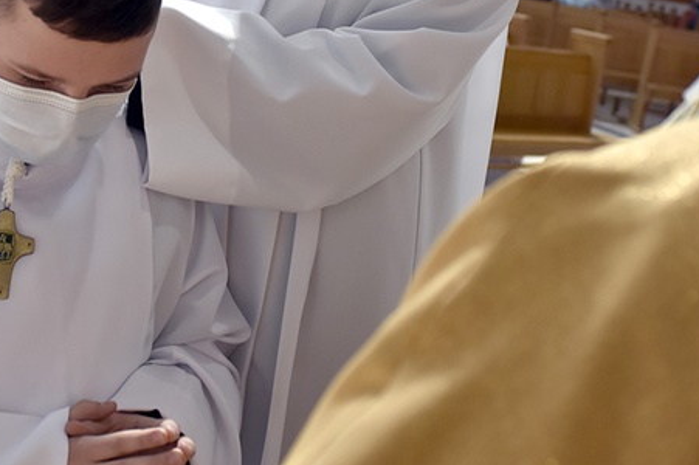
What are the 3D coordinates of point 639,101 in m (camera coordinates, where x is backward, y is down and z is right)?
(-12.43, -1.29, 2.84)

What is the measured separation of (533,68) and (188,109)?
5335 millimetres

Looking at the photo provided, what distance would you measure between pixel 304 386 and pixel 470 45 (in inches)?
25.5

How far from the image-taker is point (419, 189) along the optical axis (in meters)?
2.22

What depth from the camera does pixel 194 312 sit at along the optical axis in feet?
6.64

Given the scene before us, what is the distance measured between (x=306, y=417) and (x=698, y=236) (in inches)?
61.6

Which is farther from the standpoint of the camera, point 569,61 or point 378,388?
point 569,61

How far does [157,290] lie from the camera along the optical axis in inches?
78.0

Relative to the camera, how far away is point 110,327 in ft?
6.23

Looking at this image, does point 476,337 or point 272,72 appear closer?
point 476,337

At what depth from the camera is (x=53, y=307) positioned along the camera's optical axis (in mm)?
1842

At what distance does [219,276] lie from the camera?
205 cm

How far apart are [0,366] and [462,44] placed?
893 mm

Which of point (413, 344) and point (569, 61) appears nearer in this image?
point (413, 344)

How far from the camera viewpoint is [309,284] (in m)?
2.14

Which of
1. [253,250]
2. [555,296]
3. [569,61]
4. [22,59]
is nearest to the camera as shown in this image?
[555,296]

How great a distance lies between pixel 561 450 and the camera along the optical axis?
27.3 inches

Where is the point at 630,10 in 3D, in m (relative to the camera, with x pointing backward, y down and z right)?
(-18.69, -3.30, 4.15)

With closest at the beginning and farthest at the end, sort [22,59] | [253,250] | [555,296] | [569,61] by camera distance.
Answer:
[555,296] → [22,59] → [253,250] → [569,61]

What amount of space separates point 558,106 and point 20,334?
5693mm

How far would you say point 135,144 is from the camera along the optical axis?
79.2 inches

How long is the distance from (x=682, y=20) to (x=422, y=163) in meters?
16.4

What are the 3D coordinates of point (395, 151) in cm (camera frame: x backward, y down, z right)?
(-209, -14, 8)
